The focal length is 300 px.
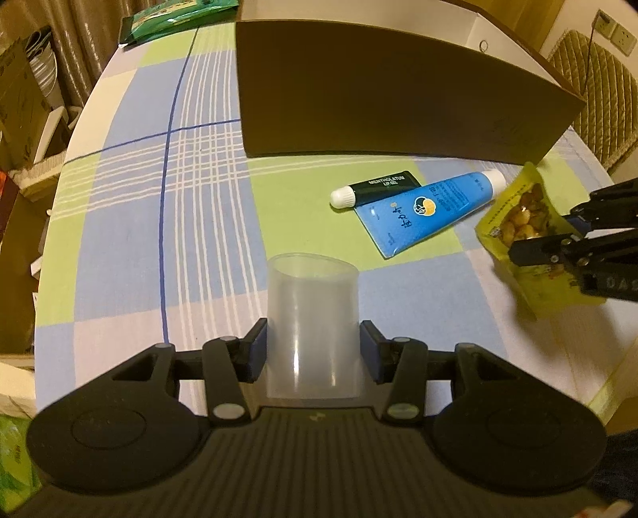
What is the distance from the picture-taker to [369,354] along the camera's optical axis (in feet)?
0.380

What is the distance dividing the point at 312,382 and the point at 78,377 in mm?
149

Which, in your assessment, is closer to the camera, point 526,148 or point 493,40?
point 526,148

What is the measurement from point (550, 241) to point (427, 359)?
0.414ft

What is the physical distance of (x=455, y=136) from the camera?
226 millimetres

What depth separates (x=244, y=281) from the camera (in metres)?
0.177

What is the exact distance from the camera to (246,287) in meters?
0.175

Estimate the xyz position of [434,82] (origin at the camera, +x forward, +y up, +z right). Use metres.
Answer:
(0.173, 0.123, 0.083)

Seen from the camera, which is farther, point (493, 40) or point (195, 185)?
point (493, 40)

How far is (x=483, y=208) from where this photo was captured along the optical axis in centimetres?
22.8

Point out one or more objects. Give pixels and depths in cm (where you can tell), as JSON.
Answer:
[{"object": "clear plastic cup", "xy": [312, 318]}, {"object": "black lip gel tube", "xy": [378, 188], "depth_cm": 20.9}, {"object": "green packet", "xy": [179, 15]}, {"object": "padded chair", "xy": [597, 80]}, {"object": "blue tube", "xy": [426, 209], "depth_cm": 20.5}]

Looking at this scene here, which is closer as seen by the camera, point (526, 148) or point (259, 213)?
point (259, 213)

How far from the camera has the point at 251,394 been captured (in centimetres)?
14.4

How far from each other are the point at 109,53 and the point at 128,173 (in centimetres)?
129.4

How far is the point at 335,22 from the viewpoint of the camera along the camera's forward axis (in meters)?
0.131

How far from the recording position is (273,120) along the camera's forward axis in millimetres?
196

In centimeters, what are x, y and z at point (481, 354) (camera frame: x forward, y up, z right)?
(8.2, -3.2, 5.3)

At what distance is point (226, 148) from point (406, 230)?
0.157m
